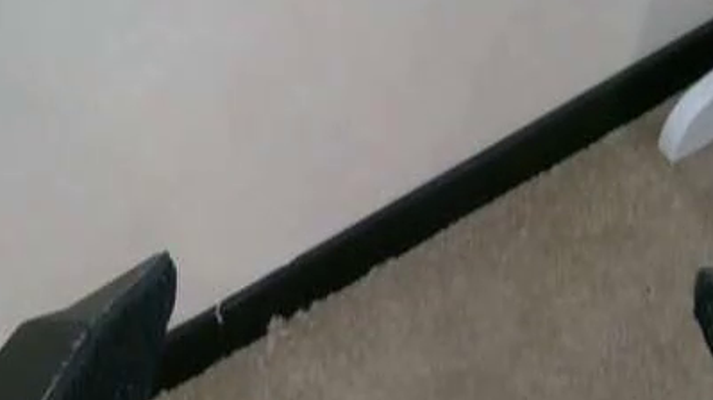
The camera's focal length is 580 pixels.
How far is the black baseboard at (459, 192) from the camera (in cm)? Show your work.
Real size: about 4.8 cm
Edge pixels: (447, 172), (471, 212)
Apparent size = sqrt((471 - 447)^2 + (212 - 172)^2) = 47 px
Distance from the camera = focal length * real size / apparent size = 580 * 4.8 / 47 = 59.2 cm
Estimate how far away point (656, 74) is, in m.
0.638
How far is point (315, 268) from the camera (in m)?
0.611
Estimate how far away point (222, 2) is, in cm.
45.1
